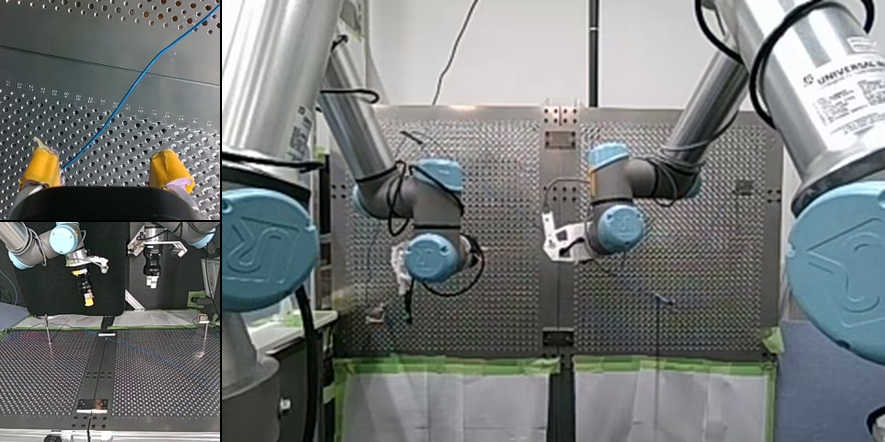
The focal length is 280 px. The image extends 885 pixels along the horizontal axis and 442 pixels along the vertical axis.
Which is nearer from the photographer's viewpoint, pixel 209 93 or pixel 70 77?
pixel 209 93

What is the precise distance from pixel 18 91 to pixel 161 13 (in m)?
0.251

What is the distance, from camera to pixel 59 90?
43.4 cm

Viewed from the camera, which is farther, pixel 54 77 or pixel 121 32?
pixel 54 77

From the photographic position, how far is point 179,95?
405 millimetres

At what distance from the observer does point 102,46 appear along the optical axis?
411mm

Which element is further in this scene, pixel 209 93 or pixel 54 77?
pixel 54 77

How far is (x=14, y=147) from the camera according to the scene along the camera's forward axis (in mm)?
466

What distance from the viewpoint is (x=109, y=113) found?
427 millimetres

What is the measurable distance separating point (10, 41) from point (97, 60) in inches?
5.60

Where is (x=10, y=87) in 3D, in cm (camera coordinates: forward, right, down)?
(44.7, -16.2, -3.7)

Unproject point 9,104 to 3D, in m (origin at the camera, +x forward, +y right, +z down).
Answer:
(0.453, -0.166, -0.008)

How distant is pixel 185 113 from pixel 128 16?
0.528 feet

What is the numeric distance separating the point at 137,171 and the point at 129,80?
14.4 centimetres

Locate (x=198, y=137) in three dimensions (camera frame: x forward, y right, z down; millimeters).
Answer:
(412, 130, 40)

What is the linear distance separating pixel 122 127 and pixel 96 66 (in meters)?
0.102

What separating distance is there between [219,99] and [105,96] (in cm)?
16.3

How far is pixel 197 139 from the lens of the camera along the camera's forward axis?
1.353 feet

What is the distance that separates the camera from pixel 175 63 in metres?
0.398

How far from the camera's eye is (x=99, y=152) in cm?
44.2

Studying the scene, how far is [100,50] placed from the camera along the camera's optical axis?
41.2 centimetres
